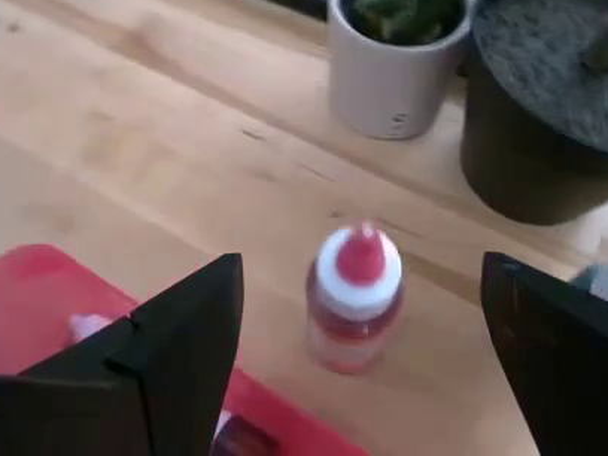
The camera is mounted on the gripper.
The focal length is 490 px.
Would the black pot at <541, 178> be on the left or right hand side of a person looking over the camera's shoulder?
right
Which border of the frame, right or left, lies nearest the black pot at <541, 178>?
right
